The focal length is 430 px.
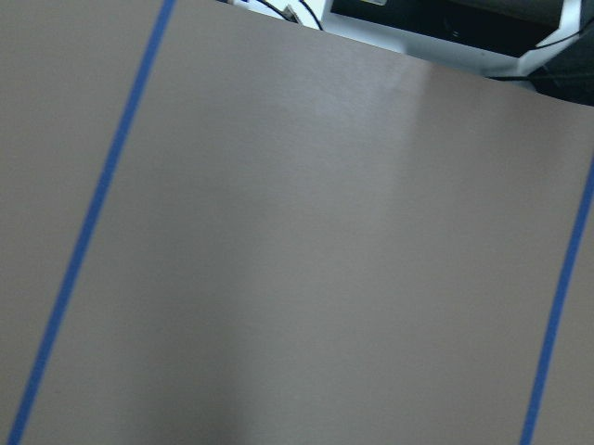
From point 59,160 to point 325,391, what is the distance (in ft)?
0.93

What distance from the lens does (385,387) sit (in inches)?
13.74

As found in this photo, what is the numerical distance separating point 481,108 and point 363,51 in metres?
0.11

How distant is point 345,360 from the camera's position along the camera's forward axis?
34.8cm

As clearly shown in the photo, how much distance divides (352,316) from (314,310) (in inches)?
1.25

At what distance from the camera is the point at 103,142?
1.131ft

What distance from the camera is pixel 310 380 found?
0.35m

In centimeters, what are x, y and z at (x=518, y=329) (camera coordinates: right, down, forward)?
(18.5, 9.1, 35.7)

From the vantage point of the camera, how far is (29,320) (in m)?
0.34

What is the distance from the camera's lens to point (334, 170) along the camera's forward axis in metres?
0.35

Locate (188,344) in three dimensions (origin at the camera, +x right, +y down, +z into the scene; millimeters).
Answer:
(-86, 99, 342)

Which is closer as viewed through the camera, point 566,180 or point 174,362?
point 174,362

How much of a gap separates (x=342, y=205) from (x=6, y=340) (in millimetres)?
286

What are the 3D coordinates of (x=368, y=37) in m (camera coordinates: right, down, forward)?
(0.061, -0.158, 0.368)

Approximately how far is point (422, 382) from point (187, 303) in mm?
202

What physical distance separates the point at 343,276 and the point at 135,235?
171 millimetres

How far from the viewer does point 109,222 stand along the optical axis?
1.122ft

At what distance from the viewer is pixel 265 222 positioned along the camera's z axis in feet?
1.15

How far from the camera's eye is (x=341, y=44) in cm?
35.8
